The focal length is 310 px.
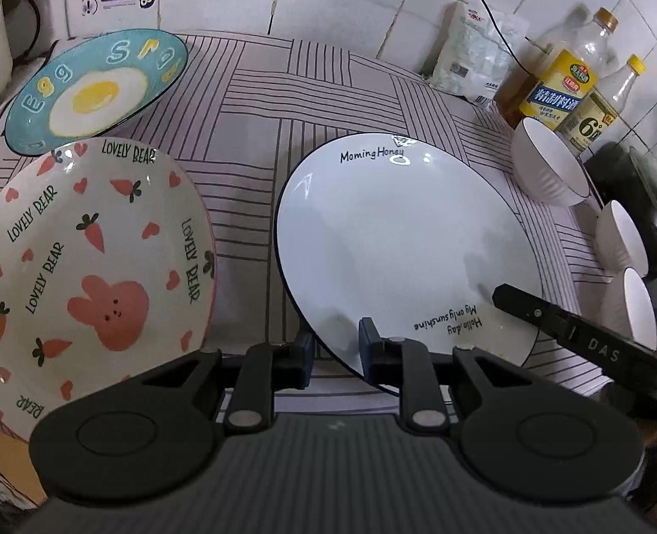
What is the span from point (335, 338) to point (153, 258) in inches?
4.61

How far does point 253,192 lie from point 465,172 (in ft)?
0.56

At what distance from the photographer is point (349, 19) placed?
299 millimetres

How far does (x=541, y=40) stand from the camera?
285mm

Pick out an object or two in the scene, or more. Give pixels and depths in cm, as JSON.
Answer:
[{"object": "white plate", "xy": [398, 247], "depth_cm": 21.0}, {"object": "bunny plate", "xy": [100, 264], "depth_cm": 15.7}]

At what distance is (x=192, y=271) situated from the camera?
0.16 m

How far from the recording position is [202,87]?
0.25 metres

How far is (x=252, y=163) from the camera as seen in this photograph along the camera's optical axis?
224 millimetres

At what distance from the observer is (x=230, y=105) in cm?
24.4

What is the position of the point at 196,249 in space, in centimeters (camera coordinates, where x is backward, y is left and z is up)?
(-15.9, 7.2, 0.9)

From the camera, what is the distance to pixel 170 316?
0.15m

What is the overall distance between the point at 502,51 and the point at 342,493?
452mm

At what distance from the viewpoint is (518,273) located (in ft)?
0.69

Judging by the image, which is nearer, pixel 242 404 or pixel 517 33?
pixel 242 404

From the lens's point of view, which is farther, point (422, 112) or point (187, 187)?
point (422, 112)

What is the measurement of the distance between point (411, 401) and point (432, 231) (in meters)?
0.18

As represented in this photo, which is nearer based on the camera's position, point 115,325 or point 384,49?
point 115,325

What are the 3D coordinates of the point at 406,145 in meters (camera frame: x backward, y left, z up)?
(-0.237, -0.064, 0.100)
